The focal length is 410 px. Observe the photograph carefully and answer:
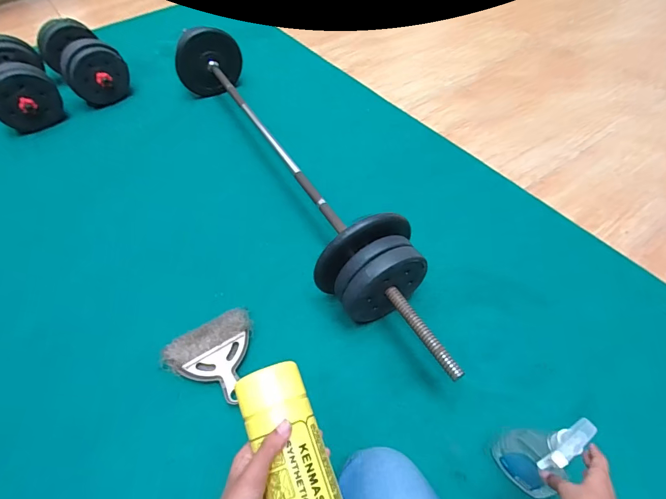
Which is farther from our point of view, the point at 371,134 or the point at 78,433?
the point at 371,134

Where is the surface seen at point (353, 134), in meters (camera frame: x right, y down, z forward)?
(0.062, -0.349, 1.234)

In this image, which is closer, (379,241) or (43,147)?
(379,241)

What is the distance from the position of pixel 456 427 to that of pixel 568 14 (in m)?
1.741

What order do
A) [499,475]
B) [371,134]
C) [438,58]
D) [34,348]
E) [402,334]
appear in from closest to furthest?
[499,475], [402,334], [34,348], [371,134], [438,58]

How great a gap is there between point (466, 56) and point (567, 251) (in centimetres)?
89.1

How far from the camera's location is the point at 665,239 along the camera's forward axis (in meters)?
0.966

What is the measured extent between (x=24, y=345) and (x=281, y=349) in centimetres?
66.8

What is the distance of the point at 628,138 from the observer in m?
1.191

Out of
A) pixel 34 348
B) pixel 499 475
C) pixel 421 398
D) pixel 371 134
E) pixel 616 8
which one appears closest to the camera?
pixel 499 475

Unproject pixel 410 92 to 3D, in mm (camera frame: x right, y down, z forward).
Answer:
(256, -523, 1352)

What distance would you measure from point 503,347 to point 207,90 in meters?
1.143

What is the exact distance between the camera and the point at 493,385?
78.3cm

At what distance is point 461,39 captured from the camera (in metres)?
1.551

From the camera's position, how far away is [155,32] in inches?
62.65

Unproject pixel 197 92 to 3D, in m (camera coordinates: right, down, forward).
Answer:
(-0.434, -0.501, 1.300)

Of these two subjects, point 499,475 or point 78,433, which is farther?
point 78,433

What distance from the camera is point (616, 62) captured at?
4.753 ft

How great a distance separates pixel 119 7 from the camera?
1.901 m

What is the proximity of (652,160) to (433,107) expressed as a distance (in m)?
0.626

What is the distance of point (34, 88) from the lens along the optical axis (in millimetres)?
1161

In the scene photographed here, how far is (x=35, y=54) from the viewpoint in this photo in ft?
4.202

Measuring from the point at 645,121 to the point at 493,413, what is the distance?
1074 mm
